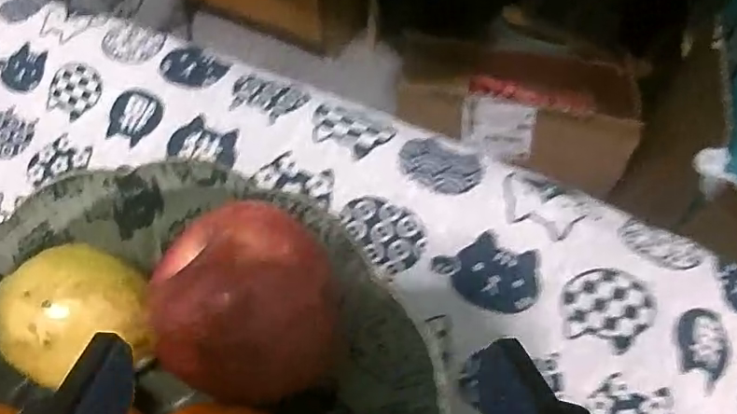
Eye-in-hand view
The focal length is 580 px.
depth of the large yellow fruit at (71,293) 20.6 cm
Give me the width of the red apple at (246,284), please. 6.5 cm
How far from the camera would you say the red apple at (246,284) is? 18.1 cm
